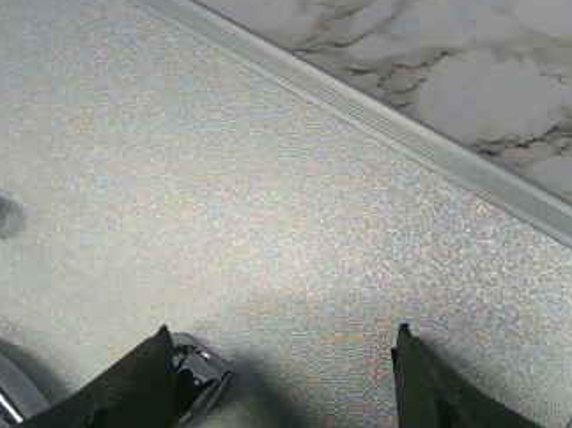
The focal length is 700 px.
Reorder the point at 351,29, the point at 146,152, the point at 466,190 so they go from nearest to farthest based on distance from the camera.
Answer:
the point at 466,190
the point at 146,152
the point at 351,29

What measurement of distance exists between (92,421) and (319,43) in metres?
0.27

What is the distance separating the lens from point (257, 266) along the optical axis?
0.16m

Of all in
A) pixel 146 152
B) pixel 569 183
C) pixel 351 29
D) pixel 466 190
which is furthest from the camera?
pixel 351 29

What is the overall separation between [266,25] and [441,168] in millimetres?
224

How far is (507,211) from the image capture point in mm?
144

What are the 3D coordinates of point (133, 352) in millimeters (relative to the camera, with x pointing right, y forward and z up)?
(-29, 134, -27)

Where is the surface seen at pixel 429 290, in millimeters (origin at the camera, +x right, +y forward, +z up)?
(31, 146, -16)

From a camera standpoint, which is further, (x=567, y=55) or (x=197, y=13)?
(x=567, y=55)

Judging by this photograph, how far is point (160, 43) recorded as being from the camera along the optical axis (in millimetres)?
178

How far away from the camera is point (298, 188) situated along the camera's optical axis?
160 mm

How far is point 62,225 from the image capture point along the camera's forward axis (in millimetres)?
178

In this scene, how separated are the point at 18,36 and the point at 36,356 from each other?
86mm

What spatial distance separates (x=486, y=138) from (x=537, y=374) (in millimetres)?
193

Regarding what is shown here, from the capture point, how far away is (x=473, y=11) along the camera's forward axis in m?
0.33

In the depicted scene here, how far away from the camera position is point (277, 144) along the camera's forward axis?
0.16 metres

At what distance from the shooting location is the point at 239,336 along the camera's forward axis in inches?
6.26

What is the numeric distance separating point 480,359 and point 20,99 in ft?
0.44

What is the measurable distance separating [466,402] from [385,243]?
0.06 meters

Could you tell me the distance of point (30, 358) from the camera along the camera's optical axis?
0.17m

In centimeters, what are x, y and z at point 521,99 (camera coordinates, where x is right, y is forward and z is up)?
(10.6, 31.1, 5.1)

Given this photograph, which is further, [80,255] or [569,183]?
[569,183]

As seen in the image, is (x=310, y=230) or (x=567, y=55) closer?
(x=310, y=230)
